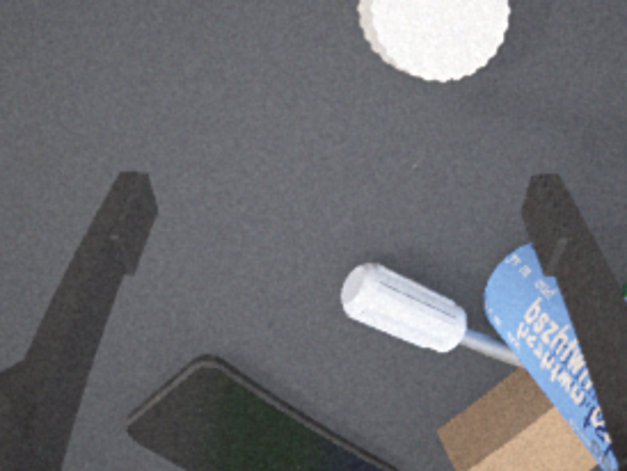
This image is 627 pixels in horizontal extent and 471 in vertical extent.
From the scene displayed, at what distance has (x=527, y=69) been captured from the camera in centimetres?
19.2

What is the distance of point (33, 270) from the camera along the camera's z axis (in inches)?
7.97

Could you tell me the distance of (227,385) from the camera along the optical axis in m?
0.230

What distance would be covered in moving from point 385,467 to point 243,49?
239mm

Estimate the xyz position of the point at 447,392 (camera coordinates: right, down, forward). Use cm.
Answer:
(7.3, 8.9, 26.3)

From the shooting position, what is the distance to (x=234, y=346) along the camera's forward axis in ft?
0.757

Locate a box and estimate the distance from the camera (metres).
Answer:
(516, 444), 0.237 metres

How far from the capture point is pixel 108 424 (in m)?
0.244

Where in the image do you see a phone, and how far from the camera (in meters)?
[257,446], 0.251 meters

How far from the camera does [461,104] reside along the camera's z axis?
195 millimetres

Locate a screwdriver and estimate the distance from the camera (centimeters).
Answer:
[415, 312], 20.7 centimeters

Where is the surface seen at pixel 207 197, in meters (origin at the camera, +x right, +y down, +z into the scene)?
(-0.043, -0.015, 0.199)

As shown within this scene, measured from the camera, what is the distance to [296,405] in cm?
25.2

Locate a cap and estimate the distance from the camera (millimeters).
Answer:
(433, 8), 157 millimeters

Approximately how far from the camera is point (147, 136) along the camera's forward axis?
185 millimetres
